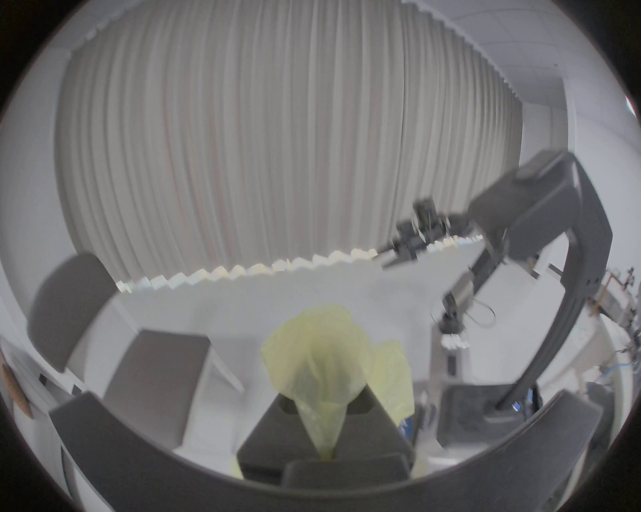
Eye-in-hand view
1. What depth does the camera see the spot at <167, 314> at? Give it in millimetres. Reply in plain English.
In this image, the depth of the spot at <167, 314> is roughly 1026mm.
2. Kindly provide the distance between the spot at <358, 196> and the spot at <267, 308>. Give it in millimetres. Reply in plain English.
The segment joining the spot at <358, 196> and the spot at <267, 308> has a length of 1179mm.
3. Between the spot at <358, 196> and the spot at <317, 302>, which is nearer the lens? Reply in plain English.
Out of the spot at <317, 302> and the spot at <358, 196>, closest to the camera is the spot at <317, 302>.
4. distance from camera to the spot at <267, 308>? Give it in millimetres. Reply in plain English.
The spot at <267, 308> sits 1176mm from the camera.
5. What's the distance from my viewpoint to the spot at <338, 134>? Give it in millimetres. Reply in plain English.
The spot at <338, 134> lies at roughly 1157mm from the camera.
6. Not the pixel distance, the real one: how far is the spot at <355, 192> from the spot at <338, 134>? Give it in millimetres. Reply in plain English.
The Euclidean distance from the spot at <355, 192> to the spot at <338, 134> measures 499mm.
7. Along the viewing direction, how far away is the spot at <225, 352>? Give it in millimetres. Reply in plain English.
From the viewpoint of this photo, the spot at <225, 352> is 855mm away.
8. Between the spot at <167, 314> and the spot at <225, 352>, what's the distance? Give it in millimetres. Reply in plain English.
As the crow flies, the spot at <167, 314> to the spot at <225, 352> is 669mm.
